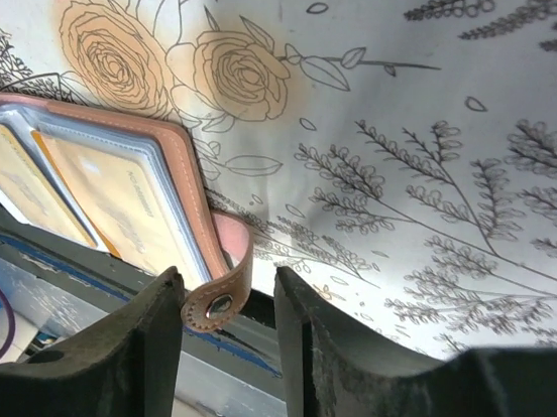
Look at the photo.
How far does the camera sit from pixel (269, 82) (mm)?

106 millimeters.

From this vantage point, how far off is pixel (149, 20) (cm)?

10.6 centimeters.

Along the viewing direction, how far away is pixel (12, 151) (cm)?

17.2 centimeters.

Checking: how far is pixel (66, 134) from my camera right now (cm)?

14.2 centimeters.

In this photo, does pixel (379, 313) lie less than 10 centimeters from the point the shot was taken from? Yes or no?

No.

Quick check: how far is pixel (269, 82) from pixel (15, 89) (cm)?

11.0 centimeters.

